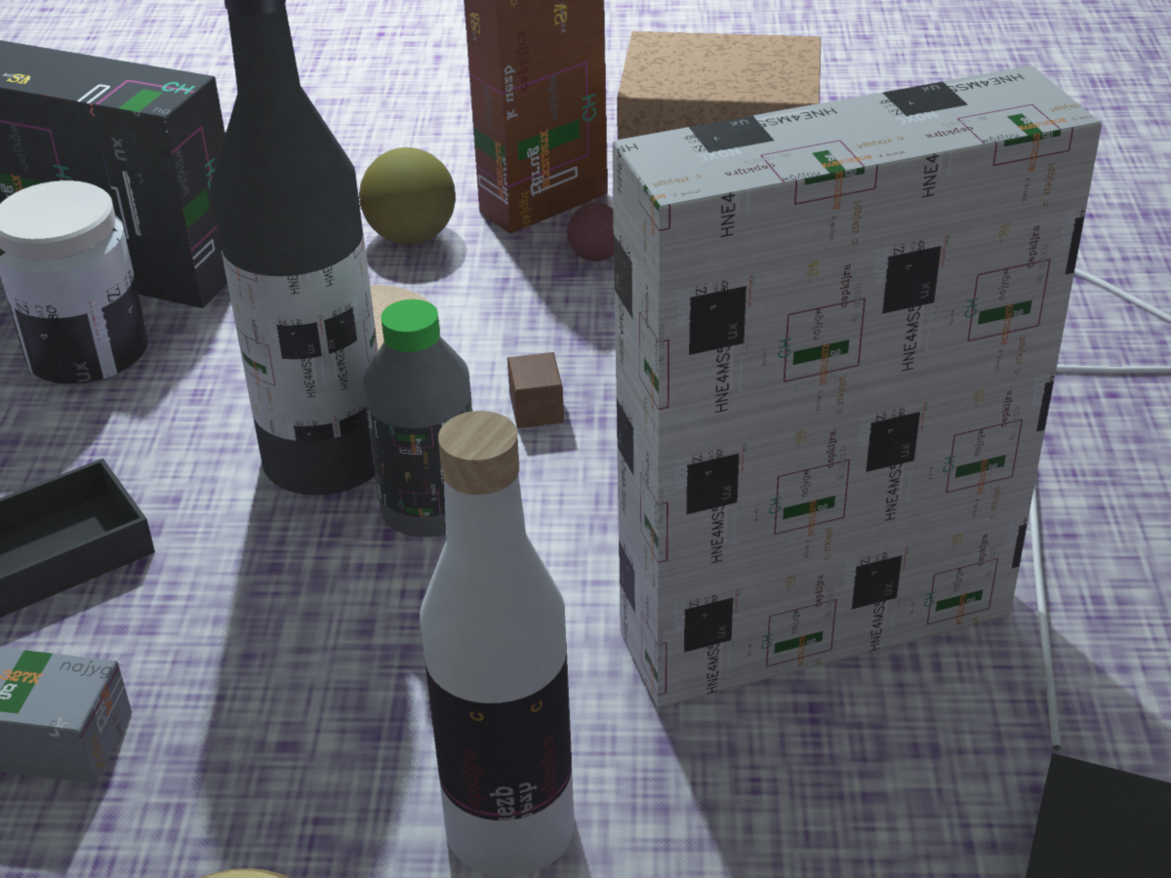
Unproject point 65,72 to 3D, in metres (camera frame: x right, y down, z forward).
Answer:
(-0.335, -0.236, 1.083)

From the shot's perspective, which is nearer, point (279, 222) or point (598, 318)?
point (279, 222)

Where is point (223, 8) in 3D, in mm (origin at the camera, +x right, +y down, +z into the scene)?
(-321, -383, 1493)

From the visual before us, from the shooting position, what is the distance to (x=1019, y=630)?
0.870 m

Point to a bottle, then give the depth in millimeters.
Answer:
(496, 663), 671 millimeters

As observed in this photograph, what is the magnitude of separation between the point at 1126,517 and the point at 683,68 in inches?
17.98

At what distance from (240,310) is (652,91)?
38.5cm

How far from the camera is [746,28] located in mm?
1435

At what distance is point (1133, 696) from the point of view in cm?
83.3

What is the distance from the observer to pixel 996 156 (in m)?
0.692

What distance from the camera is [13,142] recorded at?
3.587ft

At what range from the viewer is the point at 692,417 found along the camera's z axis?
0.725 meters

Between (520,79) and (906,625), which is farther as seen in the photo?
(520,79)

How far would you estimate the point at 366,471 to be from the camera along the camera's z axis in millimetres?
972

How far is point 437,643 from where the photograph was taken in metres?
0.678

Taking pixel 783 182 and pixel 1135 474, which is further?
pixel 1135 474

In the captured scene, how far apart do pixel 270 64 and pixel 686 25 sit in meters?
0.683

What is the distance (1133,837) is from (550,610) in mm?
279

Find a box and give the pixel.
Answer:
[836,370]
